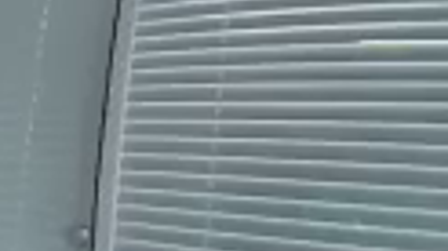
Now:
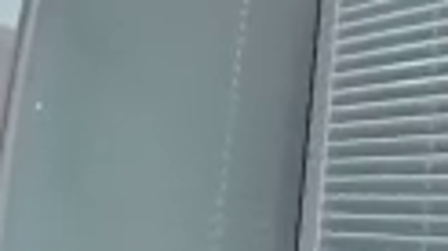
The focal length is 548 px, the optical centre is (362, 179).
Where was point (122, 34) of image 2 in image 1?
out of view
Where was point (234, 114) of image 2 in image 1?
[48, 57]
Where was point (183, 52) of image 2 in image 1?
out of view
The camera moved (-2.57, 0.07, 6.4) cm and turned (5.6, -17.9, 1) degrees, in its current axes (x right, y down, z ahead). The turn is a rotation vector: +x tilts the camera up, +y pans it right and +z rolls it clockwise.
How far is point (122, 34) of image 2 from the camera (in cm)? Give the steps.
Match in image 1: out of view, so can't triangulate
Depth ≈ 104.7 cm
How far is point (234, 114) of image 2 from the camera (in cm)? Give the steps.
Match in image 1: (48, 57)
Lens distortion: too large to triangulate
Depth ≈ 80.3 cm
